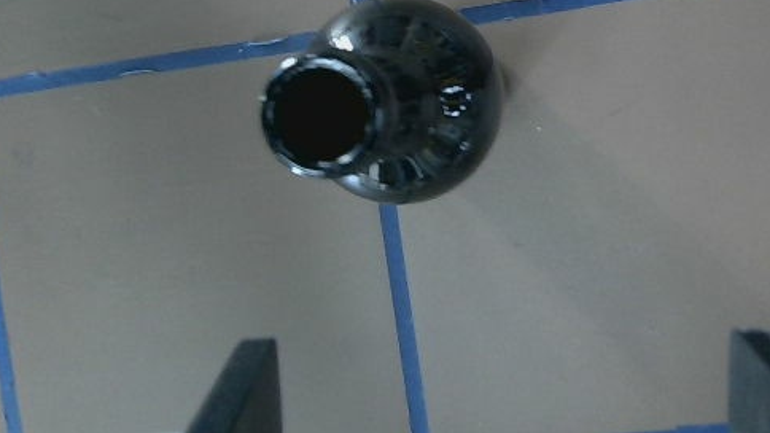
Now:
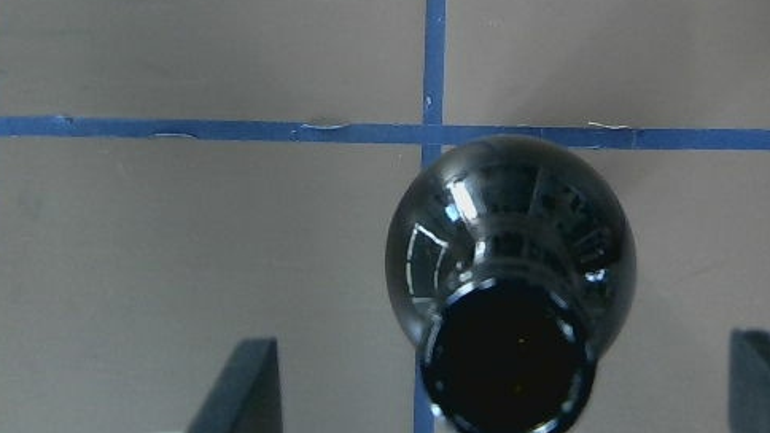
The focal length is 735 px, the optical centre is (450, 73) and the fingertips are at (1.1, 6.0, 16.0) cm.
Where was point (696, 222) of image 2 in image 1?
[605, 69]
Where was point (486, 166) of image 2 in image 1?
[369, 17]
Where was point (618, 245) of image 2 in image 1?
[483, 76]
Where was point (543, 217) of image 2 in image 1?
[413, 53]
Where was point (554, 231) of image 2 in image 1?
[419, 64]
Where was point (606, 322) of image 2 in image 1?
[478, 134]
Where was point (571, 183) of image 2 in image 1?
[442, 29]
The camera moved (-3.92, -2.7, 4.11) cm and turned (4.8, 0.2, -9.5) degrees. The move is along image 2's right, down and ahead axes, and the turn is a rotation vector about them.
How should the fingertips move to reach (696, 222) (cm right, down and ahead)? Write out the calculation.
Match in image 1: (605, 69)
Lens distortion: small
Corrected for the turn = (605, 69) rotated by (-4.8, -0.2, 9.5) degrees = (596, 156)
Shift in x = 596 - 696 = -100 px
Pixels from centre = 596 - 450 = 146 px
Depth = (focal length * move right - pixels from centre * move ahead) / shift = (735 * (-3.92) - 146 * 4.11) / (-100) = (-2881.2 - 600.06) / (-100) = -3481.26 / (-100) = 34.8 cm
Right of the camera = (x - centre x) * depth / focal length = (696 - 450) * 34.8 / 735 = 11.6 cm
Down from the camera = (y - centre y) * depth / focal length = (222 - 73) * 34.8 / 735 = 7.1 cm
From the fingertips = (right, down, depth) - fingertips = (11.6, 7.1, 34.8) - (1.1, 6.0, 16.0) = (10.5, 1.1, 18.8) cm
Between the fingers? no
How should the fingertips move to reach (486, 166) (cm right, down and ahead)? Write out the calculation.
Match in image 1: (369, 17)
Lens distortion: small
Corrected for the turn = (369, 17) rotated by (-4.8, -0.2, 9.5) degrees = (372, 66)
Shift in x = 372 - 486 = -114 px
Pixels from centre = 372 - 450 = -78 px
Depth = (focal length * move right - pixels from centre * move ahead) / shift = (735 * (-3.92) - (-78) * 4.11) / (-114) = (-2881.2 - (-320.58)) / (-114) = -2560.62 / (-114) = 22.5 cm
Right of the camera = (x - centre x) * depth / focal length = (486 - 450) * 22.5 / 735 = 1.1 cm
Down from the camera = (y - centre y) * depth / focal length = (166 - 73) * 22.5 / 735 = 2.8 cm
From the fingertips = (right, down, depth) - fingertips = (1.1, 2.8, 22.5) - (1.1, 6.0, 16.0) = (0.0, -3.2, 6.5) cm
Between the fingers? no
